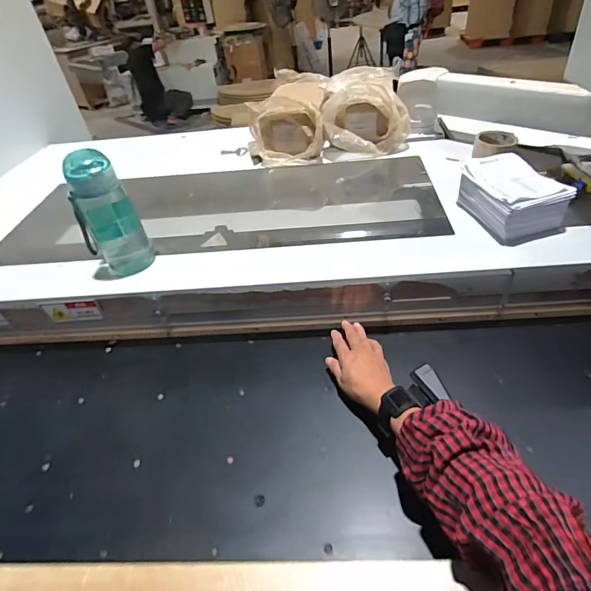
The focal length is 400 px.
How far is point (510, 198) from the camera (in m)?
0.645
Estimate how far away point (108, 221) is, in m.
0.619
